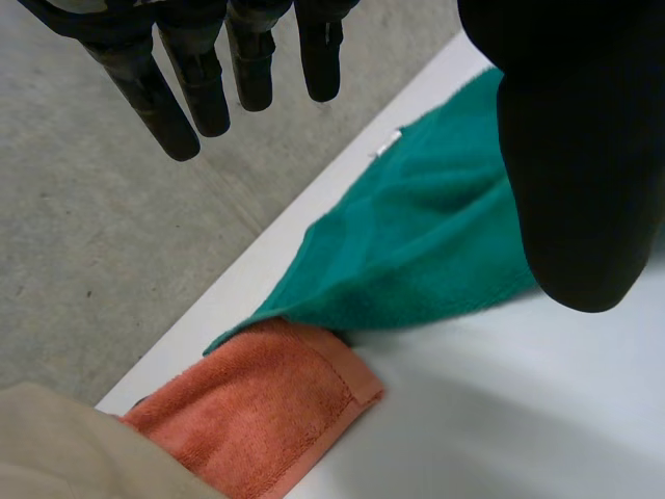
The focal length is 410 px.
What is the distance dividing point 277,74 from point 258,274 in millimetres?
305

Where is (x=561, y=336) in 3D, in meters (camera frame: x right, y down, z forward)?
(0.097, 0.036, 0.173)

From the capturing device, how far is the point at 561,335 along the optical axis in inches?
6.80

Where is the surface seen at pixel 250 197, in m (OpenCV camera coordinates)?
(-0.118, -0.080, 0.584)

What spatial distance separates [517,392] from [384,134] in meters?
0.491

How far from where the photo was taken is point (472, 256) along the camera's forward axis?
0.751 feet

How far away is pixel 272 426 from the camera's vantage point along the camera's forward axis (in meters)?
0.231

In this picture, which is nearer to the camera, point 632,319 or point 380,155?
point 632,319

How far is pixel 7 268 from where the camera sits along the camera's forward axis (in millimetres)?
439

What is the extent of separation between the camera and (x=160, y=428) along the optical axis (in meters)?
0.266

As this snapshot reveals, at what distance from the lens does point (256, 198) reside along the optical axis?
1.930 ft

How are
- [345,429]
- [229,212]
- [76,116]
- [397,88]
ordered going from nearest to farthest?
[345,429], [76,116], [229,212], [397,88]

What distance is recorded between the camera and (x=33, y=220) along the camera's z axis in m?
0.447

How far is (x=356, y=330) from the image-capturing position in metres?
0.254

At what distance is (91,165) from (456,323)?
456 millimetres

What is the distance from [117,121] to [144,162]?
55 mm

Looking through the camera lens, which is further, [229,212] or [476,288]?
[229,212]

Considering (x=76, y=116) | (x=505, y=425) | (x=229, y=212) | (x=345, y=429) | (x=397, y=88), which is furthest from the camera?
(x=397, y=88)

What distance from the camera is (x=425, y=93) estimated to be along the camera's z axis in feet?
2.062

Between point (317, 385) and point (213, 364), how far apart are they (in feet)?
0.271

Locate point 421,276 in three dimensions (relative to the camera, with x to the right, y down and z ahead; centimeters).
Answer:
(5.1, 1.3, 23.8)

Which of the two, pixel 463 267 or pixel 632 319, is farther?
pixel 463 267

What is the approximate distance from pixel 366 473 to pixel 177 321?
0.419m
